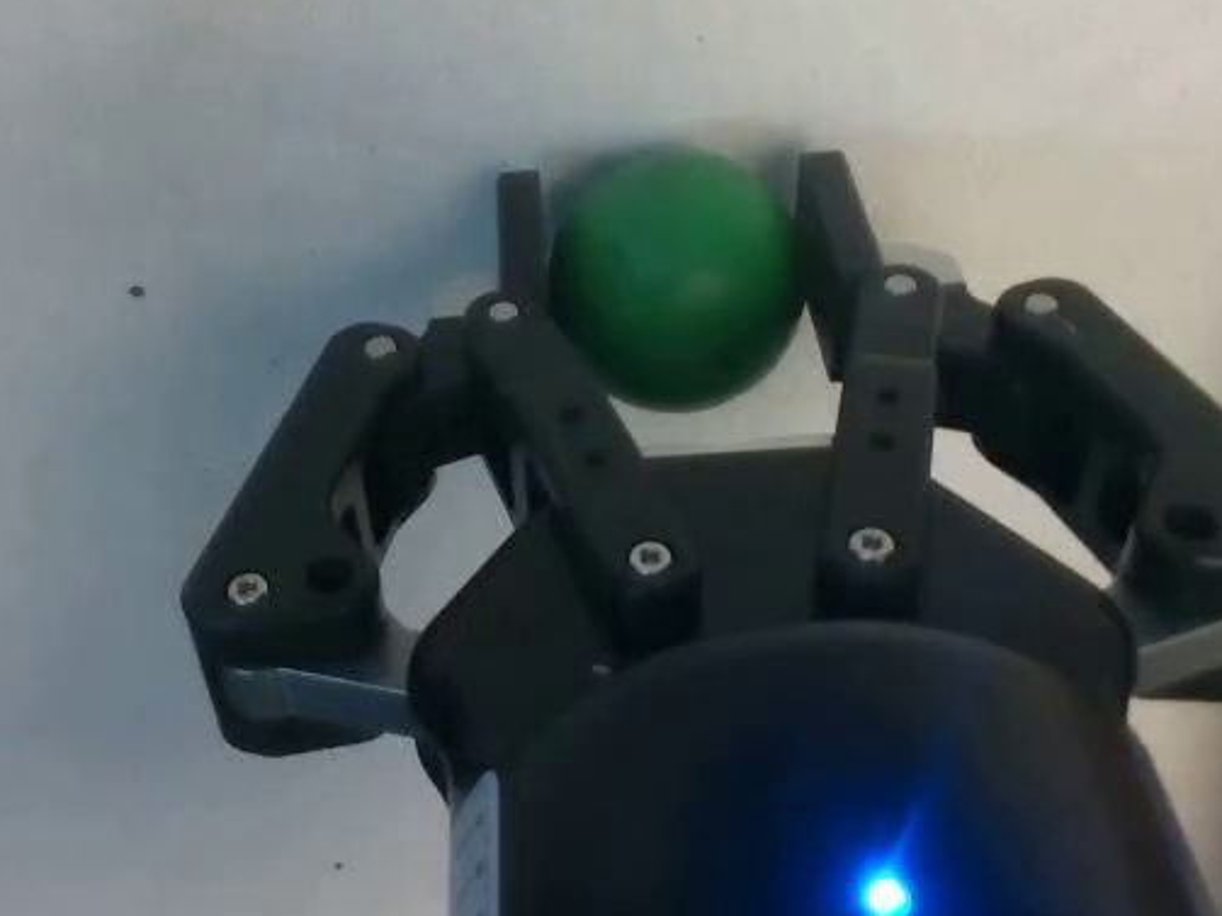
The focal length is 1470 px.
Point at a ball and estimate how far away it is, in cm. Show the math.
Pixel: (671, 278)
Endpoints: (676, 146), (676, 409)
Size in pixels = 409 - 146 = 263 px
True size ~ 4.4 cm
Distance = focal length * true size / size in pixels = 1470 * 4.4 / 263 = 24.6 cm
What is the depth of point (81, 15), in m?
0.240
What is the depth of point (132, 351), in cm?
28.3
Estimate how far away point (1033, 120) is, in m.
0.255
